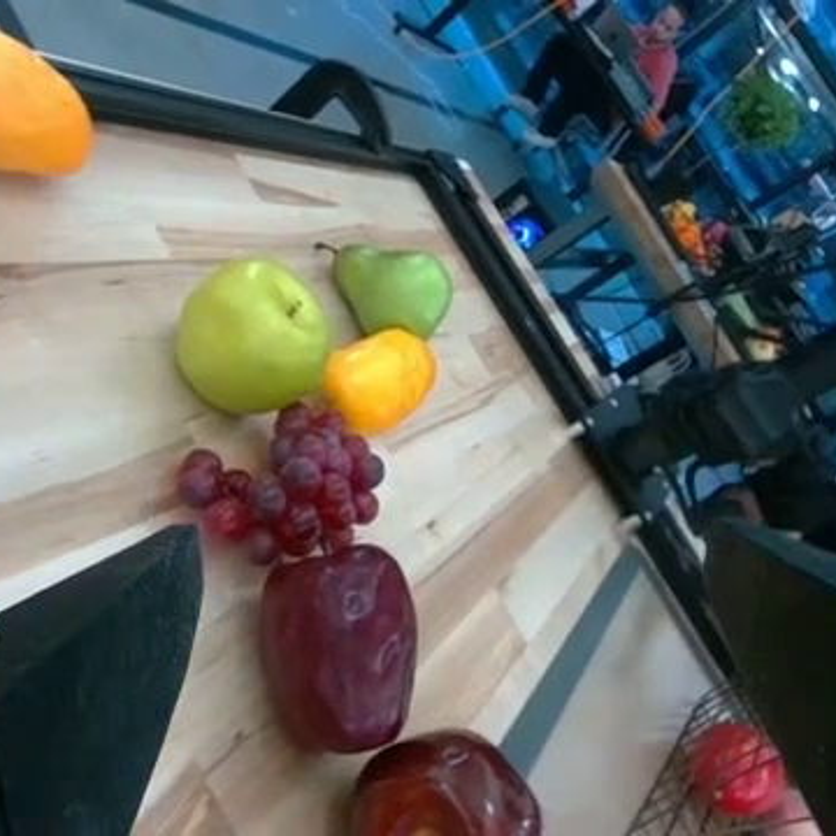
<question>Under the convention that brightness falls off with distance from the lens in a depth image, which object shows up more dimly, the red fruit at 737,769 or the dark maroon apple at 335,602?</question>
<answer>the red fruit</answer>
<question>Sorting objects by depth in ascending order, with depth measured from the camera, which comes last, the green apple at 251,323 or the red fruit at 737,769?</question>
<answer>the red fruit</answer>
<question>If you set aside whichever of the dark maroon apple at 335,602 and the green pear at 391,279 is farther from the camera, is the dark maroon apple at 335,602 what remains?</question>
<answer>yes</answer>
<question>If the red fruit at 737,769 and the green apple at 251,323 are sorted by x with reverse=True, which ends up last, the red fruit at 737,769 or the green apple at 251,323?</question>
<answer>the green apple</answer>
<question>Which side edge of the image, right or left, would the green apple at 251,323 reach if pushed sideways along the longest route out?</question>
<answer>right</answer>
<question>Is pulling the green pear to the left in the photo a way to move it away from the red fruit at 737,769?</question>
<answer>yes</answer>
